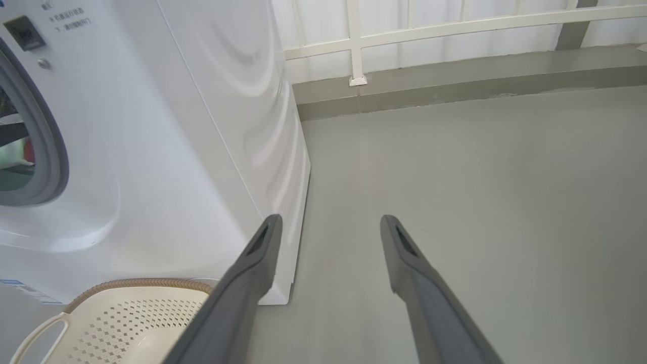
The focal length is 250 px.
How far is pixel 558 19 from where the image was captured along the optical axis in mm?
845

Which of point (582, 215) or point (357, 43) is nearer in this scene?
point (582, 215)

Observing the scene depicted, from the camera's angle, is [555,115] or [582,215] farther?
[555,115]

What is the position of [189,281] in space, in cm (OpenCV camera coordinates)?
(-21.0, 12.4, 39.2)

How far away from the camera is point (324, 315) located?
459 millimetres

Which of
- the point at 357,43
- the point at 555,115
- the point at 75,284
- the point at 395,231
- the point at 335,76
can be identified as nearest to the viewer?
the point at 395,231

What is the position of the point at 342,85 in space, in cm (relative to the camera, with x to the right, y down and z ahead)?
(9.1, -52.0, 109.5)

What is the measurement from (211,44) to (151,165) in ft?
0.48

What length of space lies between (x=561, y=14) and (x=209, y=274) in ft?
4.56

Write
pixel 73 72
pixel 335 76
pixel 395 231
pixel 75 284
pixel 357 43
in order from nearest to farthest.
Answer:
pixel 395 231 → pixel 73 72 → pixel 75 284 → pixel 357 43 → pixel 335 76

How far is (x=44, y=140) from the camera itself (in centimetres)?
24.5

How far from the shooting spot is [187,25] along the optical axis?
22.6 centimetres

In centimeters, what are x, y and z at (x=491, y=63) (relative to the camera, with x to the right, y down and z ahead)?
(71.2, -58.5, 101.3)

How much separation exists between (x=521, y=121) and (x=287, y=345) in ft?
3.13

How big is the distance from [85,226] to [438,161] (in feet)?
2.60

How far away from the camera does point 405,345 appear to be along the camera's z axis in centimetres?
40.0

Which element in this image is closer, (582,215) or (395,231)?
(395,231)

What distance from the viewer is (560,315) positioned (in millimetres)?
386

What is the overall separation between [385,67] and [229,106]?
1100 millimetres

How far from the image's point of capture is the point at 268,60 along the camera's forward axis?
461mm

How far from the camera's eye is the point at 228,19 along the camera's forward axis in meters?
0.31

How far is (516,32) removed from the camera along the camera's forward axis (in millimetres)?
1030

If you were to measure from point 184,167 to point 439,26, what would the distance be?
109.9cm
